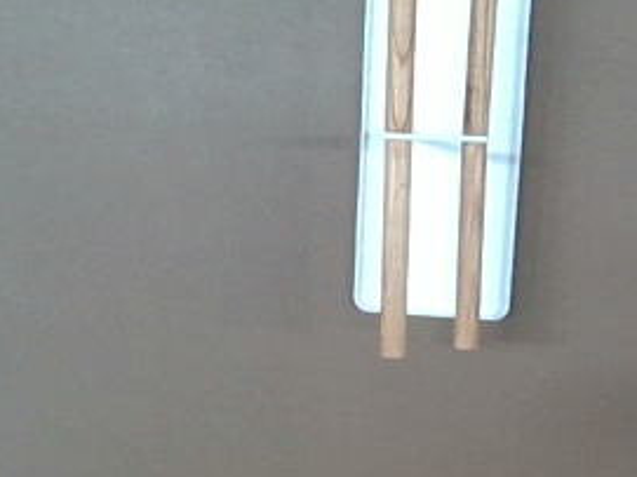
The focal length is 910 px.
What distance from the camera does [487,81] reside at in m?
0.50

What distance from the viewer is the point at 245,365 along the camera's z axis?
0.65m

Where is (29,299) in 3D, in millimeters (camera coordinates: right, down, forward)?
(-197, 44, 671)

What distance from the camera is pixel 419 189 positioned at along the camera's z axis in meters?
0.55

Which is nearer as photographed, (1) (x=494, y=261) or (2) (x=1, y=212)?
(1) (x=494, y=261)

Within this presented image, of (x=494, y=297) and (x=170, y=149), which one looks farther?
(x=170, y=149)

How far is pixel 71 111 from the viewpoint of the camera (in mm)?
651

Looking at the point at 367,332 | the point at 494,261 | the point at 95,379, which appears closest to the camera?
the point at 494,261

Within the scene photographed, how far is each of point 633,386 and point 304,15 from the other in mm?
332

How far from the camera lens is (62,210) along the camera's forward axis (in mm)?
660

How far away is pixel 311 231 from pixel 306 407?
124 mm

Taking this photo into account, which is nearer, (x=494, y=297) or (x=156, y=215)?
(x=494, y=297)

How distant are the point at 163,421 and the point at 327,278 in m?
0.16

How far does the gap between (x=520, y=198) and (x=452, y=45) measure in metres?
0.11

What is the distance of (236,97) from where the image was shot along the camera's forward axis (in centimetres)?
62.9

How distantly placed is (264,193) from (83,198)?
12.4 centimetres

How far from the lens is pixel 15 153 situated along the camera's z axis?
2.170ft

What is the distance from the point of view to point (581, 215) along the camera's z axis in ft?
1.94

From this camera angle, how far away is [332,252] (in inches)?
24.69

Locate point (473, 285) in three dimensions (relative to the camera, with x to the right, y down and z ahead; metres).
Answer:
(0.090, 0.027, 0.523)

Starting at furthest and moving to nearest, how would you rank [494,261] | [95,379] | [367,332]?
[95,379]
[367,332]
[494,261]

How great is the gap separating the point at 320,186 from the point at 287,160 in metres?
0.03

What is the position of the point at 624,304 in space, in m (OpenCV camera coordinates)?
(0.206, 0.044, 0.592)
